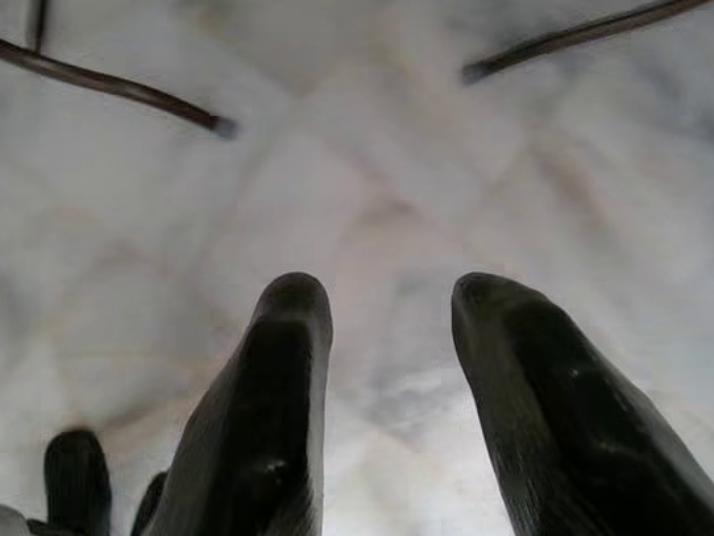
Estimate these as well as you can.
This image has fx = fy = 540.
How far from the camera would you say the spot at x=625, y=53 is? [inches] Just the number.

32.9

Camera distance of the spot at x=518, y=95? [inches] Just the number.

32.1

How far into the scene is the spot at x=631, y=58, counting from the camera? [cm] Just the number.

83.4

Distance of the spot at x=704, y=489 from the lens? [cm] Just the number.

6.3

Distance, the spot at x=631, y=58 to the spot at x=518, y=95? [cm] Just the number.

19.1

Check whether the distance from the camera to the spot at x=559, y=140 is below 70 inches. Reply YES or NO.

YES

